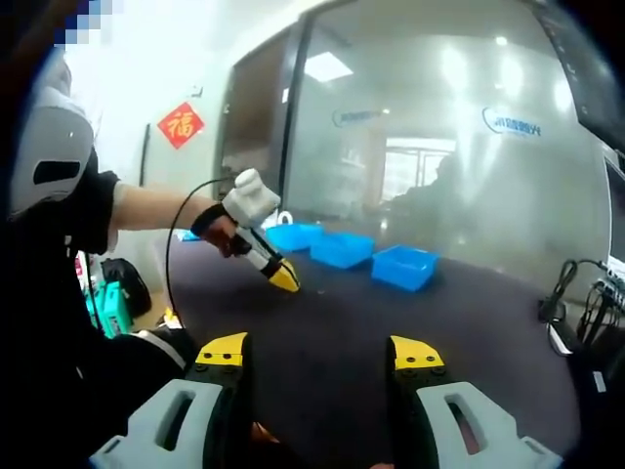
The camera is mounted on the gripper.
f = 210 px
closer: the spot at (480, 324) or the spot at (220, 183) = the spot at (480, 324)
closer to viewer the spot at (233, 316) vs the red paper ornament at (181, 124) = the spot at (233, 316)
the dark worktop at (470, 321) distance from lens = 25.8 centimetres
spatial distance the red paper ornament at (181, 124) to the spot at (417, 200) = 187.6 centimetres
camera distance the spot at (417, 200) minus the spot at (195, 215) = 40.1 centimetres
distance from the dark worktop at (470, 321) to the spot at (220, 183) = 197.1 centimetres
